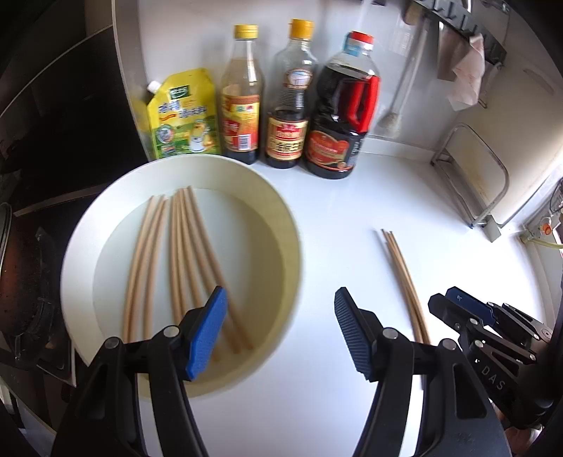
Query: I need to know which is nearer the camera, the spot at (399, 203) or the spot at (348, 300).
(A) the spot at (399, 203)
(B) the spot at (348, 300)
Result: B
Query: I need to know which is nearer the camera, the spot at (174, 92) or the spot at (269, 395).
(A) the spot at (269, 395)
(B) the spot at (174, 92)
Result: A
Query: I need to know which is nearer the camera, the spot at (254, 118) or the spot at (312, 351).
(A) the spot at (312, 351)
(B) the spot at (254, 118)
Result: A
Query: Between the spot at (425, 82) and the spot at (399, 203), how far is it?
(A) 16.0 centimetres
(B) 28.1 centimetres
(C) 9.1 centimetres
Result: B
